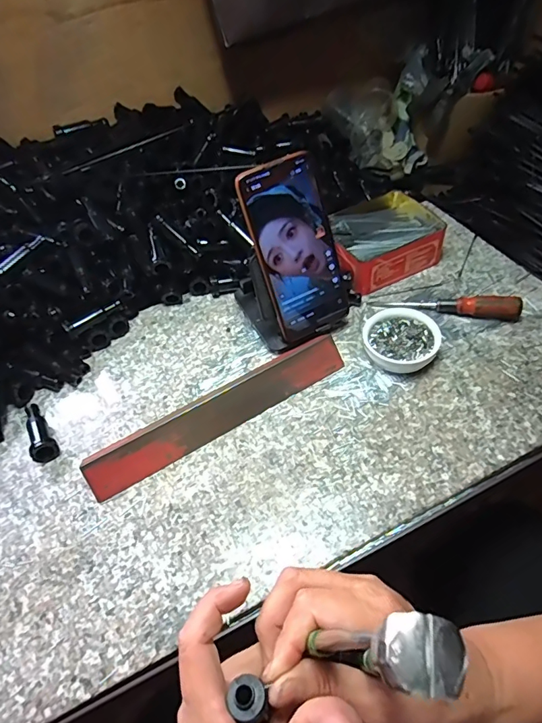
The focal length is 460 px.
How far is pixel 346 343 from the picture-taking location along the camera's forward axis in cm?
49.2

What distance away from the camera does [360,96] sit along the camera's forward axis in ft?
2.39

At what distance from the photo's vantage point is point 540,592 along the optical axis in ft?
1.63

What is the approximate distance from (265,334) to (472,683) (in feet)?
1.12

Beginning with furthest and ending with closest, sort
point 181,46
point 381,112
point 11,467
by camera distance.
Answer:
point 381,112 > point 181,46 > point 11,467

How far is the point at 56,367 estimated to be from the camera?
0.49 m

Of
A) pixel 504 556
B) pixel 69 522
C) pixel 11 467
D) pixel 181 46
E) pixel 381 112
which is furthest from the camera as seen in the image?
pixel 381 112

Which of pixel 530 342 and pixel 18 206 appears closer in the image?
pixel 530 342

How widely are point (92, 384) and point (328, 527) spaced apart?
0.29 m

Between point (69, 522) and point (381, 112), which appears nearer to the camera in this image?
point (69, 522)

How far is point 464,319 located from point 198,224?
0.32m

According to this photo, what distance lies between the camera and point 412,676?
125mm

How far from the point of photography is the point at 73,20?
54.7cm

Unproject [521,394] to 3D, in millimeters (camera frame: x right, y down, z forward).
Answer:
(233, 31, 430)

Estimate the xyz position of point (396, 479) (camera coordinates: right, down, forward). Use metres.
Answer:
(0.105, 0.099, 0.388)

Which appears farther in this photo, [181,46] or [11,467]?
[181,46]

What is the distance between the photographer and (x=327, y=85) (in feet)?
2.31

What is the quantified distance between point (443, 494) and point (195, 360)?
0.903ft

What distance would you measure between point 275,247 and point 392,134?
454mm

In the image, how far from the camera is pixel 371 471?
0.40 meters

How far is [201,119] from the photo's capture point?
64.3 centimetres

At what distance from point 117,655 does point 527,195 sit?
0.68 metres

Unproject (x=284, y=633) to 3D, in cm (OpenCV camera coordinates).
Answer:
(0.7, 13.7, 23.3)
